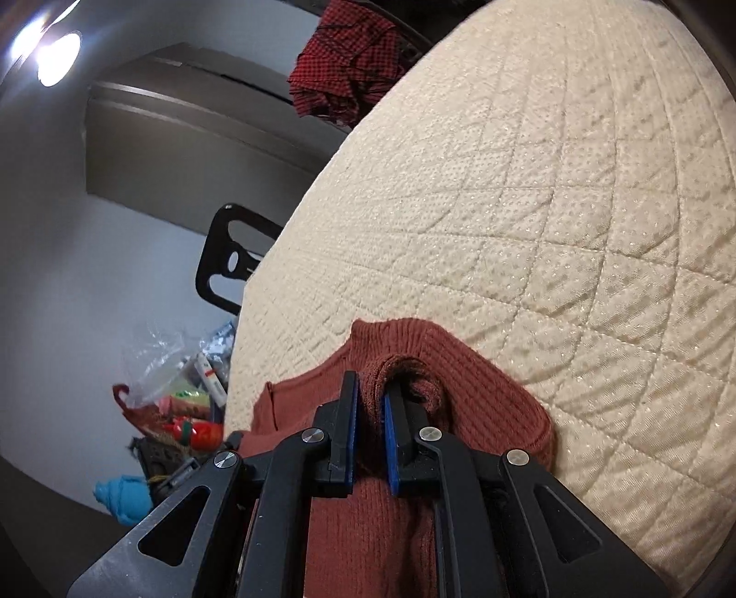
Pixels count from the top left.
The distance from the camera to the spot at column 574, row 304 comes out to 81mm.
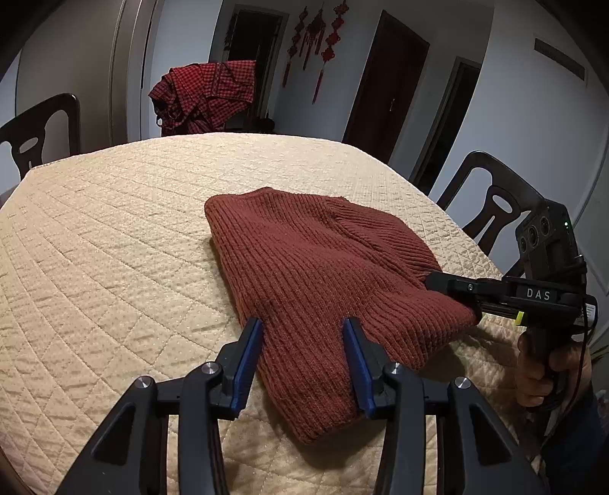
The distance from the camera to the spot at column 174, row 222 comes out to 226mm.
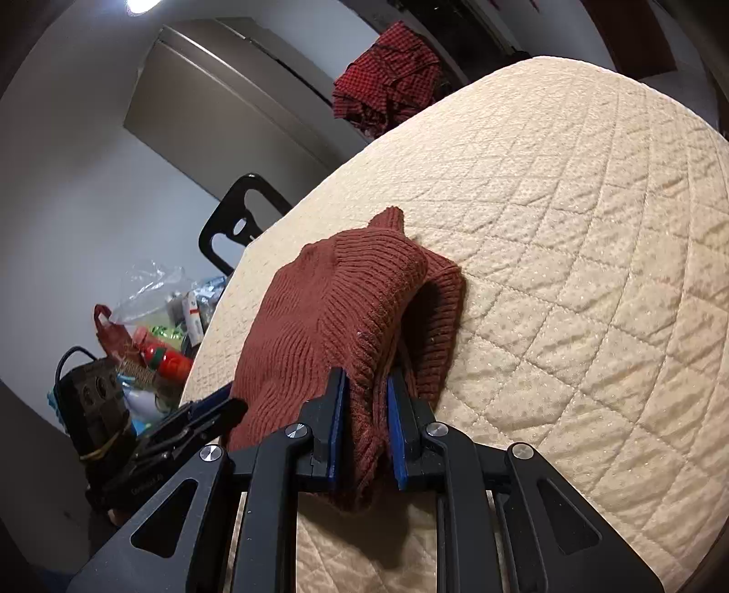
The distance from the camera to the spot at column 428, row 220 comes out to 216mm.
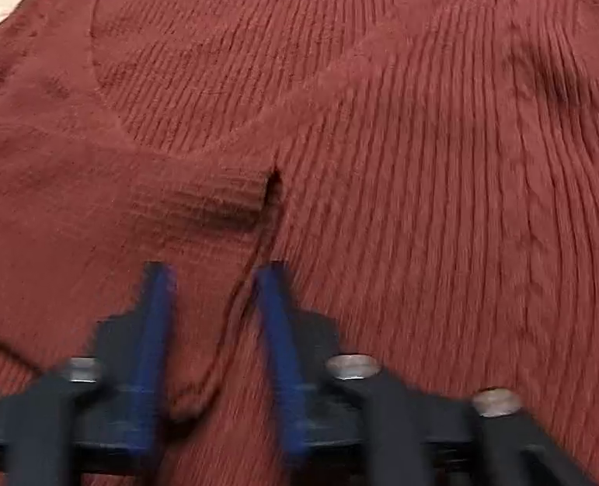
The distance from the camera to the spot at column 388, row 325 comes out to 114mm.
